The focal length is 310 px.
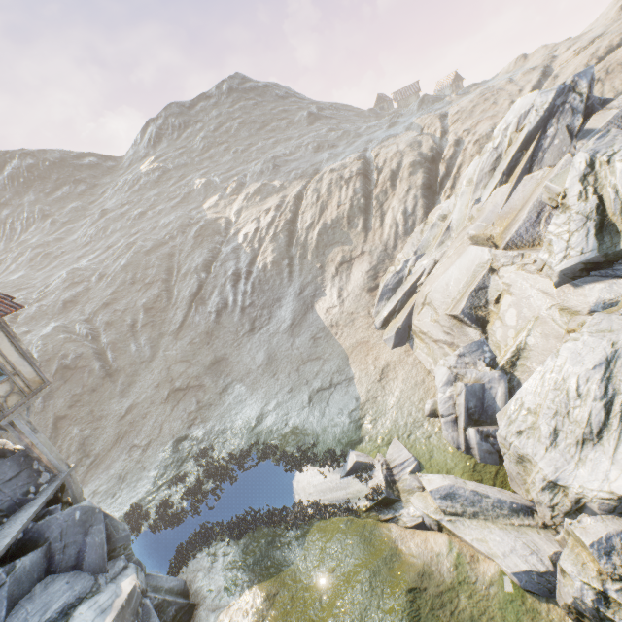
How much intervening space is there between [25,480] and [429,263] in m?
23.5

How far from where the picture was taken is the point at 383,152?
130 ft

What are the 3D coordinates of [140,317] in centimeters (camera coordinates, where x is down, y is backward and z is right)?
(71, -3478, -1908)

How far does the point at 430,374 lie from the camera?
1748cm

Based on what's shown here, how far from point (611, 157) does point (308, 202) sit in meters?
30.9

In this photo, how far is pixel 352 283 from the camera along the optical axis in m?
27.5

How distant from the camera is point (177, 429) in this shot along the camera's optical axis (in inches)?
893

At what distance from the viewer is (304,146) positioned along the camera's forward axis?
6159 cm

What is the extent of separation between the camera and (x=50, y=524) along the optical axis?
10.6 m

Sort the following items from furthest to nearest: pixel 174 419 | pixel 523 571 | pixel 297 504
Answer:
1. pixel 174 419
2. pixel 297 504
3. pixel 523 571

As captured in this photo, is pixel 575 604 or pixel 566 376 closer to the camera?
pixel 575 604

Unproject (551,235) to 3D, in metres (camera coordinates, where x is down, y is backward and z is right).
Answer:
(-3.09, -12.75, 9.86)

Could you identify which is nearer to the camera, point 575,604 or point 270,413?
point 575,604

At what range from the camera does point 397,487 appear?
13.2 metres

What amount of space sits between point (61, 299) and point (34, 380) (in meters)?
37.0

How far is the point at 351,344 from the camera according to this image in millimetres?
22688

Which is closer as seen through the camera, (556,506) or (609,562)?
(609,562)

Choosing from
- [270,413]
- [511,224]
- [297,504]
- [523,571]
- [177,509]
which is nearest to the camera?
[523,571]

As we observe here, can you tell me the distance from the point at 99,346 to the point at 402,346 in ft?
101

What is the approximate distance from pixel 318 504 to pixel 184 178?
74.0 m

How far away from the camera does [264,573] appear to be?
465 inches

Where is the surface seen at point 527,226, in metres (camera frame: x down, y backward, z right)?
(-4.07, -15.05, 10.47)

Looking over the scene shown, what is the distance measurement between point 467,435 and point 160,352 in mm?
27523
